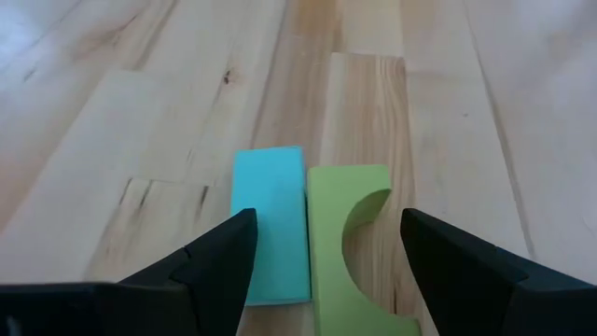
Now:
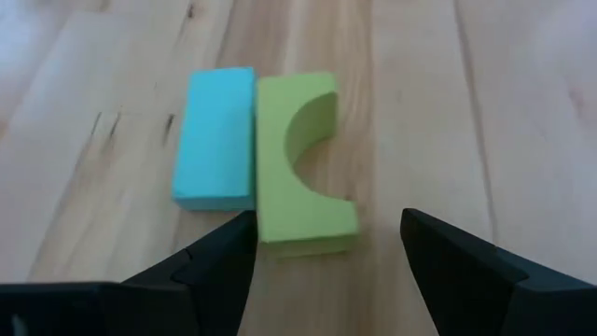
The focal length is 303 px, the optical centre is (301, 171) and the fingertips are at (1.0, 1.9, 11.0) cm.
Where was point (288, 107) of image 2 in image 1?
[345, 202]
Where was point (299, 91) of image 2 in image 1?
[355, 183]
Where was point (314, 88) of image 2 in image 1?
[370, 182]
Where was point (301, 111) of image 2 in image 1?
[357, 206]
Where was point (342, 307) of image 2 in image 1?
out of view
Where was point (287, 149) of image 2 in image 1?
[341, 245]
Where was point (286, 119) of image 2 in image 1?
[344, 216]
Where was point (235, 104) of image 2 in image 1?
[285, 185]
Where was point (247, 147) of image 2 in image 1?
[303, 242]
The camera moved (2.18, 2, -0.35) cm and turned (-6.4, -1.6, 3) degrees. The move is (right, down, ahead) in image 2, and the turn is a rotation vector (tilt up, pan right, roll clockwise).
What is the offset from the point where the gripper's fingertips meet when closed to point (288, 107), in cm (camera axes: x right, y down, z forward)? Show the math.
Same point in image 1: (345, 202)
Lens distortion: small
Without the rotation = (345, 202) rotated by (6.4, 1.6, -3) degrees = (354, 166)
Parallax in x = 354 - 288 = 66 px
Pixels from centre = 354 - 301 = 53 px
Depth = (focal length * move right - pixels from centre * move ahead) / parallax = (303 * 2.18 - 53 * (-0.35)) / 66 = (660.54 - (-18.55)) / 66 = 679.09 / 66 = 10.3 cm
Right of the camera = (x - centre x) * depth / focal length = (288 - 301) * 10.3 / 303 = -0.4 cm
Down from the camera = (y - centre y) * depth / focal length = (107 - 171) * 10.3 / 303 = -2.2 cm
Offset = (right, down, depth) - fingertips = (-0.4, -2.2, 10.3) - (1.0, 1.9, 11.0) = (-1.4, -4.1, -0.7) cm
Would closing now pinch that exact spot? no
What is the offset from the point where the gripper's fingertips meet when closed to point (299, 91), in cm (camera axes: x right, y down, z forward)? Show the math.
Same point in image 1: (355, 183)
Lens distortion: small
Without the rotation = (355, 183) rotated by (6.4, 1.6, -3) degrees = (364, 146)
Parallax in x = 364 - 299 = 65 px
Pixels from centre = 364 - 301 = 63 px
Depth = (focal length * move right - pixels from centre * move ahead) / parallax = (303 * 2.18 - 63 * (-0.35)) / 65 = (660.54 - (-22.05)) / 65 = 682.59 / 65 = 10.5 cm
Right of the camera = (x - centre x) * depth / focal length = (299 - 301) * 10.5 / 303 = -0.1 cm
Down from the camera = (y - centre y) * depth / focal length = (91 - 171) * 10.5 / 303 = -2.8 cm
Offset = (right, down, depth) - fingertips = (-0.1, -2.8, 10.5) - (1.0, 1.9, 11.0) = (-1.1, -4.7, -0.5) cm
Would closing now pinch that exact spot? no
